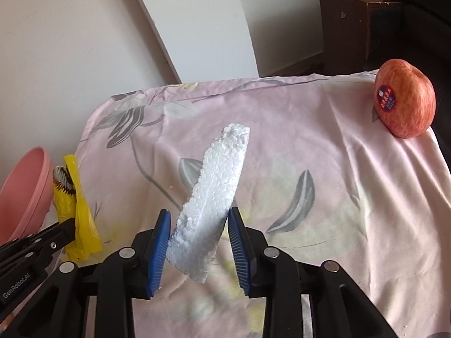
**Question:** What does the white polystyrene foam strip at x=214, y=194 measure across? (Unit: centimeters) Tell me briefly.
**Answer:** Something like 2.5 centimeters.

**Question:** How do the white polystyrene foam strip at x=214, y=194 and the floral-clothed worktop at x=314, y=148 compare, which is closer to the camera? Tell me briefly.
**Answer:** The white polystyrene foam strip, it seems.

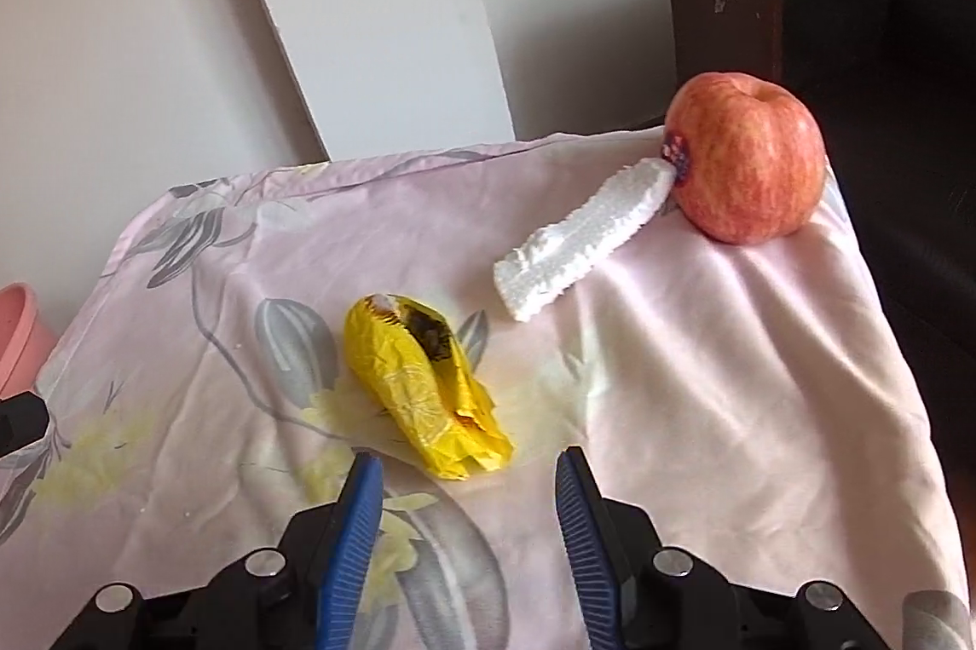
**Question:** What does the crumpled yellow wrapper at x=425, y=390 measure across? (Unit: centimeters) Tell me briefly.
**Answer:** Something like 3.5 centimeters.

